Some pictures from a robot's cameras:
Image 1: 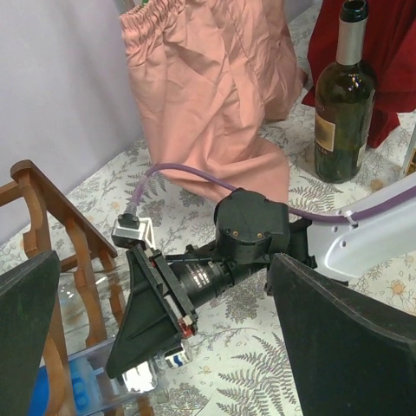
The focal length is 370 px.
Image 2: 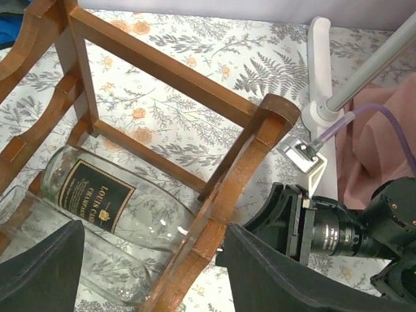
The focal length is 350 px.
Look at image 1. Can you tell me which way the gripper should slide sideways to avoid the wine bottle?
left

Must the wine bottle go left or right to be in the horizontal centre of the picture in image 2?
right

